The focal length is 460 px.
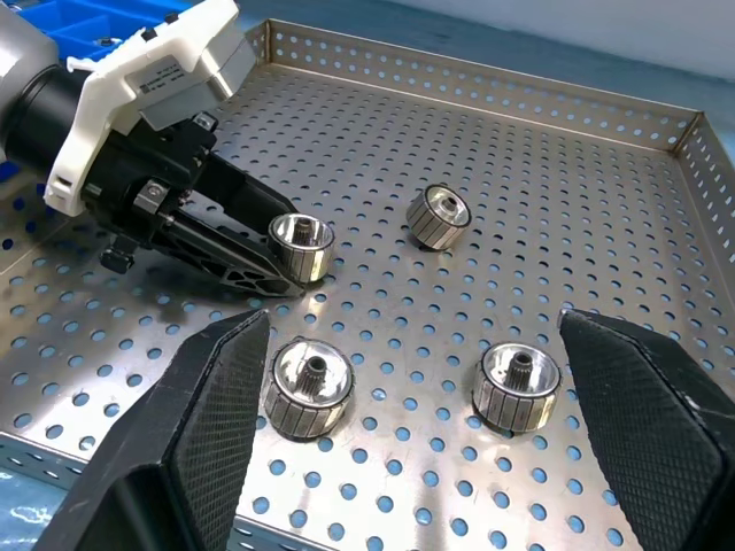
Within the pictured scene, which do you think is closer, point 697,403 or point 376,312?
point 697,403

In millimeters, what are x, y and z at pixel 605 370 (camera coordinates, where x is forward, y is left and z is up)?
(84, -46, -18)

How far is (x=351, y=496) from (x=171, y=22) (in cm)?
19.3

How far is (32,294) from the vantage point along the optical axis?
0.223 metres

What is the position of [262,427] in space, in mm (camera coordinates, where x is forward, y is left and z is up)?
(189, 40, -63)

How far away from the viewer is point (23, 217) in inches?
9.27

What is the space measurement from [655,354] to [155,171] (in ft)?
0.633

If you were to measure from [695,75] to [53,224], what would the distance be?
2.252 ft

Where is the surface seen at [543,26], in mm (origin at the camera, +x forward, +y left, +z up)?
(574, -238, 320)

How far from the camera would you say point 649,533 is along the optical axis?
0.069 meters

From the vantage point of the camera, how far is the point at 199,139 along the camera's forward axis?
0.695 feet

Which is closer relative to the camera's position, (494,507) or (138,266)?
(494,507)

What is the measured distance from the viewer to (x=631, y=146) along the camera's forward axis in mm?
407

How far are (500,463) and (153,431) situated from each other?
0.166 meters

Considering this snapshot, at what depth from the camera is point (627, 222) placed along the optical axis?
32.1 cm

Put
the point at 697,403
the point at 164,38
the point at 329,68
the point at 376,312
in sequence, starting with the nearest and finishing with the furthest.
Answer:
the point at 697,403
the point at 164,38
the point at 376,312
the point at 329,68

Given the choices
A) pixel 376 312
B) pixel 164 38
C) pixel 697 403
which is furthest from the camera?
pixel 376 312

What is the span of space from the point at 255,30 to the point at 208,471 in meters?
0.411

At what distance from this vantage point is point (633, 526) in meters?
0.073

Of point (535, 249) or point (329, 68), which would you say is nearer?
point (535, 249)

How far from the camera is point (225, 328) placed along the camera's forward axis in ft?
0.280

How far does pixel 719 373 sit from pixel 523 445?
13.5 centimetres

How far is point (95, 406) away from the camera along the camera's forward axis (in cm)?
18.8
